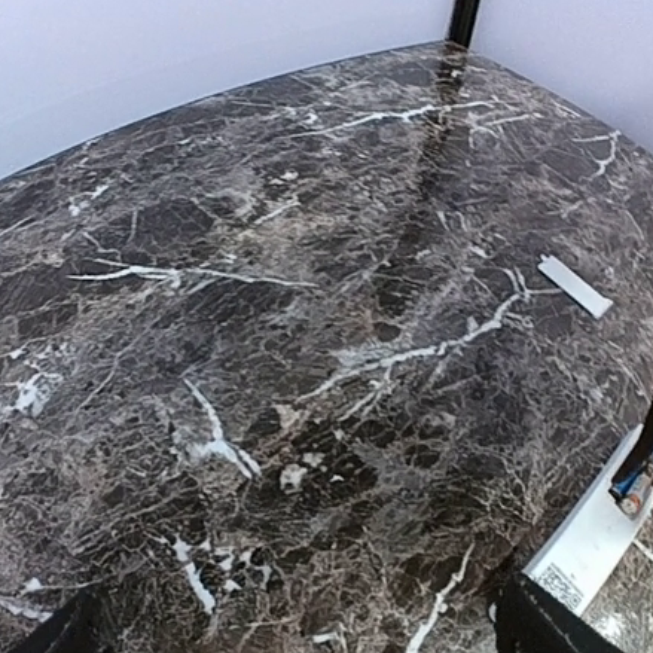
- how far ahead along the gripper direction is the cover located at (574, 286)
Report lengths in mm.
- 275 mm.
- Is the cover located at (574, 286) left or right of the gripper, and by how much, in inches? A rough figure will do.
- 8 in right.
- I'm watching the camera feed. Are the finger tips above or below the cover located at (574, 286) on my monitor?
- Below.
